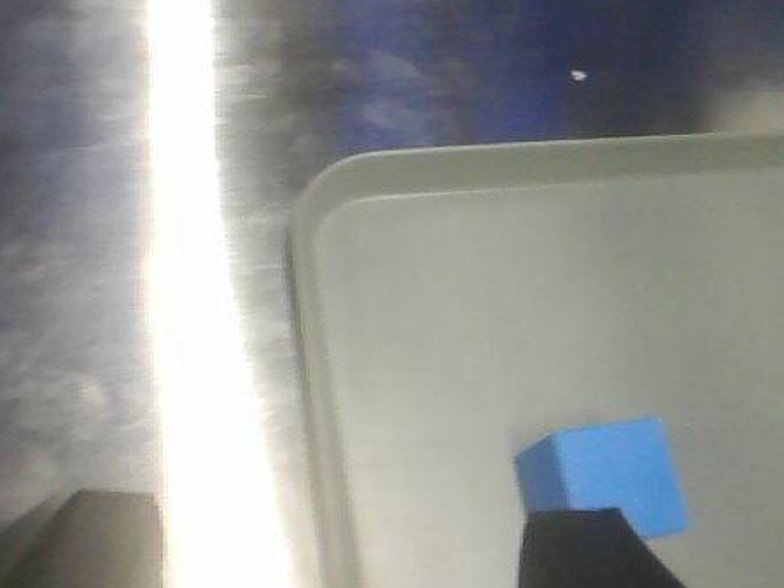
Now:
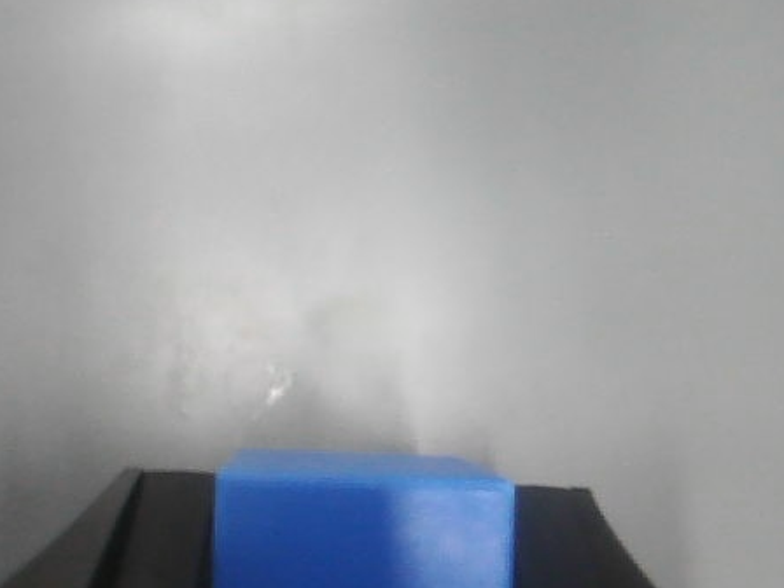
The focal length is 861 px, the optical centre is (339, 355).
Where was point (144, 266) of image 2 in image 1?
[453, 336]
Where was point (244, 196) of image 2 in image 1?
[501, 301]
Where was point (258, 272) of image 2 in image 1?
[512, 339]
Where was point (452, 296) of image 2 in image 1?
[616, 353]
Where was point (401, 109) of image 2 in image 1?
[578, 258]
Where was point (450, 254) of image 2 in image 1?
[613, 331]
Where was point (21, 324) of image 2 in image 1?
[394, 365]
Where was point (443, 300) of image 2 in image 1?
[612, 354]
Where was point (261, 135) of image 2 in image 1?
[507, 270]
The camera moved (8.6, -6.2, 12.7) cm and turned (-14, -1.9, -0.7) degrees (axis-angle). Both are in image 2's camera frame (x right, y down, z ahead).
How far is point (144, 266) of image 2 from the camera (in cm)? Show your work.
Same point in image 1: (453, 336)
Lens distortion: small
Without the rotation = (453, 336) rotated by (14, 1.9, 0.7) degrees = (489, 121)
Parallax in x = 489 - 144 = 345 px
Pixels from centre = 489 - 339 = 150 px
Depth = (focal length × move right - pixels from centre × move ahead) / parallax = (861 × 8.6 - 150 × 12.7) / 345 = (7404.6 - 1905) / 345 = 5499.6 / 345 = 15.9 cm
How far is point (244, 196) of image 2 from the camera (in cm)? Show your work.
Same point in image 1: (501, 301)
Lens distortion: small
Without the rotation = (501, 301) rotated by (14, 1.9, 0.7) degrees = (541, 83)
Parallax in x = 541 - 244 = 297 px
Pixels from centre = 541 - 339 = 202 px
Depth = (focal length × move right - pixels from centre × move ahead) / parallax = (861 × 8.6 - 202 × 12.7) / 297 = (7404.6 - 2565.4) / 297 = 4839.2 / 297 = 16.3 cm
